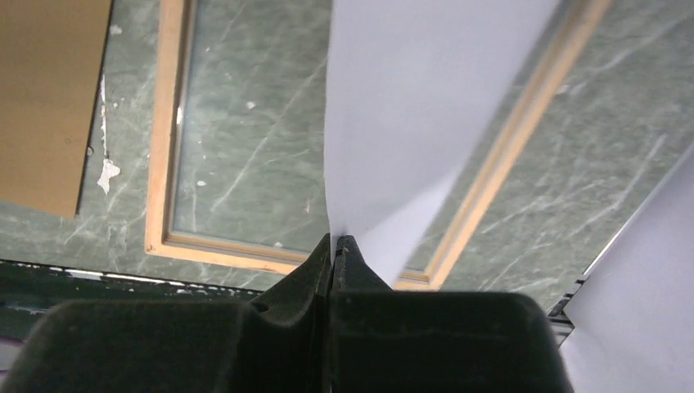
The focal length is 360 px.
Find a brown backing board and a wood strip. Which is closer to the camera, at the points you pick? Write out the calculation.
Brown backing board: at (51, 30), depth ≈ 26.3 cm
Wood strip: at (574, 38), depth ≈ 30.8 cm
Comparison: 26.3 < 30.8
Answer: brown backing board
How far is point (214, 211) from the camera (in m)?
0.365
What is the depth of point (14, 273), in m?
0.368
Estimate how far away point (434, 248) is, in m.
0.434
